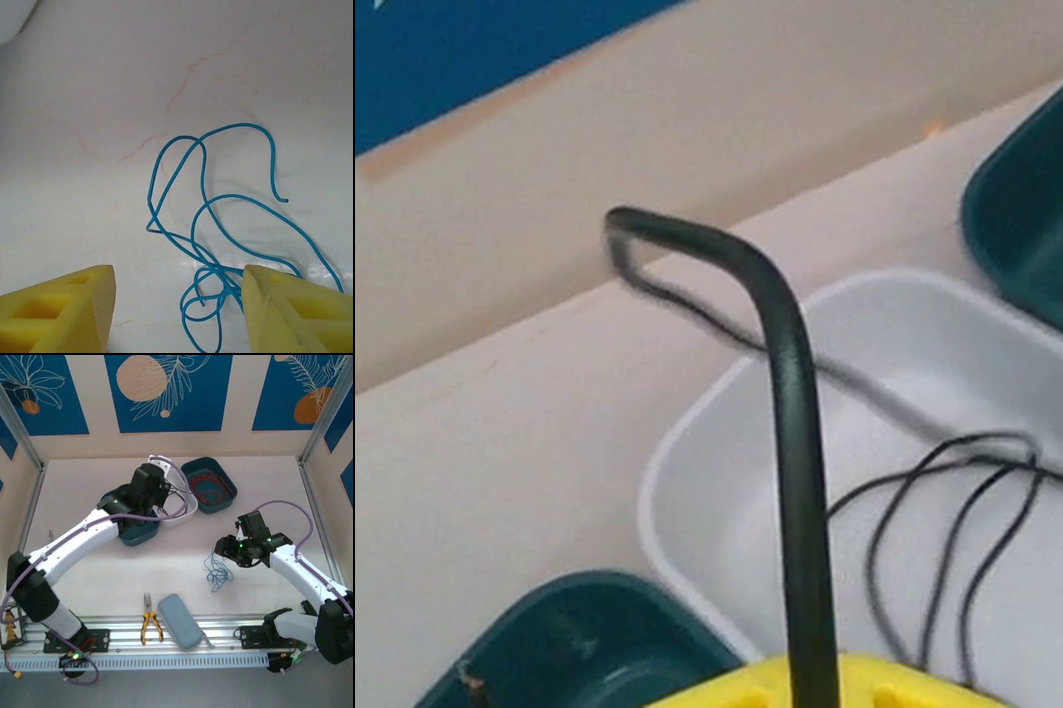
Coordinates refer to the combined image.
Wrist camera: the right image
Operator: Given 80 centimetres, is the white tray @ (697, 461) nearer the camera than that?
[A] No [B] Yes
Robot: B
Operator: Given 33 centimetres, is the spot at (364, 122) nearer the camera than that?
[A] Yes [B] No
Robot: B
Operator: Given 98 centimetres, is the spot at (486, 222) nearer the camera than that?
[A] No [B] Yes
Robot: B
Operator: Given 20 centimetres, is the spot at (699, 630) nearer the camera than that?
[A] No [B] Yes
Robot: A
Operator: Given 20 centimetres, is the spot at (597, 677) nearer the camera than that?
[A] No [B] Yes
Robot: A
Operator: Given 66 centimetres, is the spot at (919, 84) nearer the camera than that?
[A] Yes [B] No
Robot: A
